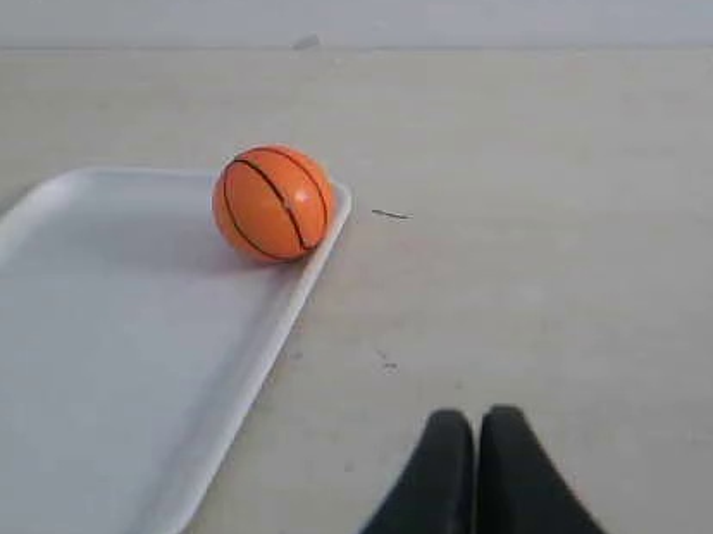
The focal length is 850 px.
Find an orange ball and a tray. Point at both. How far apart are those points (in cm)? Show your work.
Orange ball: at (272, 204), depth: about 41.2 cm
Tray: at (88, 384), depth: about 38.1 cm
Offset in the image plane: about 11.1 cm
Depth offset = 41.2 - 38.1 = 3.1 cm
Total distance = sqrt(offset in the image plane^2 + depth offset^2) = sqrt(11.1^2 + 3.1^2) = 11.5 cm
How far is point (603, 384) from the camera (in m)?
0.368
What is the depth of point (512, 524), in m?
0.086
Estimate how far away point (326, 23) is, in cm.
67.2
